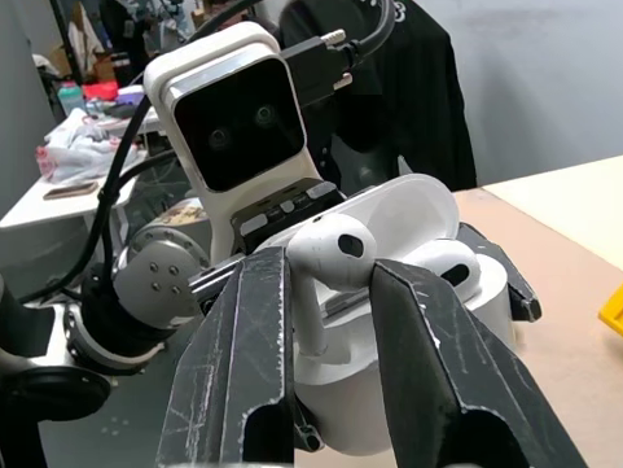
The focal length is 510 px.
which is nearer, the surface at (x=570, y=327) or the surface at (x=283, y=263)
The surface at (x=283, y=263)
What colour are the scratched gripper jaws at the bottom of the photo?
The gripper jaws are black.
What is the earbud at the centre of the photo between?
The two gripper jaws
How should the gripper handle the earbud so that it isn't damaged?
It should hold the earbud with a light, steady grip and avoid squeezing it hard.
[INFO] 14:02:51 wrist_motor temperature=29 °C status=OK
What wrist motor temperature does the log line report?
The log line reports a wrist motor temperature of 29 °C.
